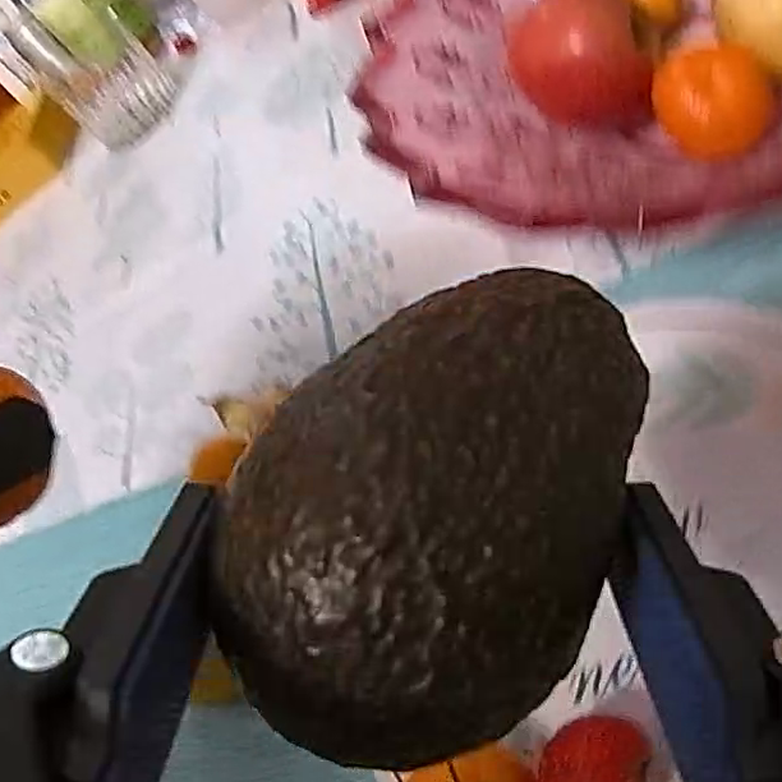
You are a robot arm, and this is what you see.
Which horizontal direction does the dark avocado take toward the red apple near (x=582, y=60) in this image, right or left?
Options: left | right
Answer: right
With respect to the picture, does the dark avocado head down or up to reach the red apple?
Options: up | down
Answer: up
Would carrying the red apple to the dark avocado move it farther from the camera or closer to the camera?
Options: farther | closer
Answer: closer
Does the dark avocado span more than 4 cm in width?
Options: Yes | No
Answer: Yes
